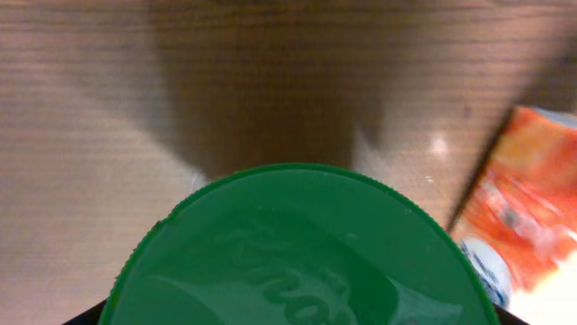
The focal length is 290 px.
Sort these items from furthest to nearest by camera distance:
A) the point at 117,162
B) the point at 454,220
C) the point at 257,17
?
the point at 454,220, the point at 117,162, the point at 257,17

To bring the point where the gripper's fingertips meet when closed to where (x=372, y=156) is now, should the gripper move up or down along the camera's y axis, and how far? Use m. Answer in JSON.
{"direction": "up", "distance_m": 0.036}

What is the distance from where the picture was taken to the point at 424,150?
0.387 ft

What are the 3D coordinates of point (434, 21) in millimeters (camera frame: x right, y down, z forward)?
(46, -46, 94)

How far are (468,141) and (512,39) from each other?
0.038m

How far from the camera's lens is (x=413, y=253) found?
0.210ft

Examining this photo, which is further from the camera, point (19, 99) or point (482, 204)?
point (482, 204)

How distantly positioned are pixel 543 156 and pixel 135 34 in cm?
13.9

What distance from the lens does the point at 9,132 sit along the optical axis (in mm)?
102

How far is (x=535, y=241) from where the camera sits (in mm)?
100

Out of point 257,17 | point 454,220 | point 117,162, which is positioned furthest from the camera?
point 454,220

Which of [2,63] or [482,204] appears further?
[482,204]

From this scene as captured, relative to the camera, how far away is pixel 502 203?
10.8 cm

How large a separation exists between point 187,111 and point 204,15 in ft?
0.104

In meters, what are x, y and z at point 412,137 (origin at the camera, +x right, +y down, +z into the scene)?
(0.048, -0.010, 0.115)

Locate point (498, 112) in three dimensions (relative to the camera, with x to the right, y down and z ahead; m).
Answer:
(0.080, -0.020, 0.112)

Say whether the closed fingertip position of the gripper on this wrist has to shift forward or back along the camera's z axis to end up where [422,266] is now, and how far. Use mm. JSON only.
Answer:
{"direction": "back", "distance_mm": 33}

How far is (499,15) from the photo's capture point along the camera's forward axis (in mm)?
95

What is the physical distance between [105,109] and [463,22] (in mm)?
124

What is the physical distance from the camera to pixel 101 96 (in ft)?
0.322

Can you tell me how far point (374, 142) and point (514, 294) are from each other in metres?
0.076

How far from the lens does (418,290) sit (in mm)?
60

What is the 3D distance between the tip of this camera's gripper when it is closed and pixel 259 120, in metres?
0.051

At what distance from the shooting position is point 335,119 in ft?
0.356

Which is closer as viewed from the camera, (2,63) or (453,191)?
(2,63)

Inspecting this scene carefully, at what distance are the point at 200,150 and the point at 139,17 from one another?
0.153 feet

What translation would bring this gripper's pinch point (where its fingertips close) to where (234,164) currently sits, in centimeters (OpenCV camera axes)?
(-2.1, -3.3, 1.9)
